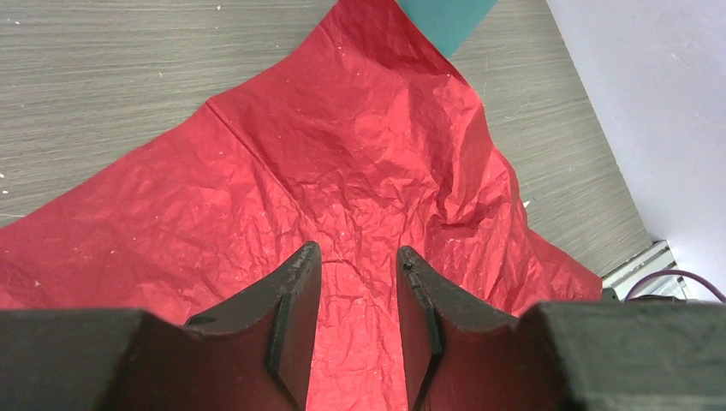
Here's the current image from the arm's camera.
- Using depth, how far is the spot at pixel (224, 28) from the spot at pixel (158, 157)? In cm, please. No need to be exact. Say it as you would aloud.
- seventeen centimetres
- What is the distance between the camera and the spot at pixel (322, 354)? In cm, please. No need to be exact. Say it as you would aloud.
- thirty-eight centimetres
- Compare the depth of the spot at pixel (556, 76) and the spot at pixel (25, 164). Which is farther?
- the spot at pixel (556, 76)
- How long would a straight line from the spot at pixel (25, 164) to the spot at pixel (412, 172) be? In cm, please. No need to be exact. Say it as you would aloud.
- thirty-eight centimetres
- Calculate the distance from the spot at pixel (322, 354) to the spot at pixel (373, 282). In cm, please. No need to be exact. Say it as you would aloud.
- nine centimetres
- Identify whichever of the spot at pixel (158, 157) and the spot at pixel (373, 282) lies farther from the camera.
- the spot at pixel (373, 282)
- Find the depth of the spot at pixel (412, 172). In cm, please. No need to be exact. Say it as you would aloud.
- forty-six centimetres
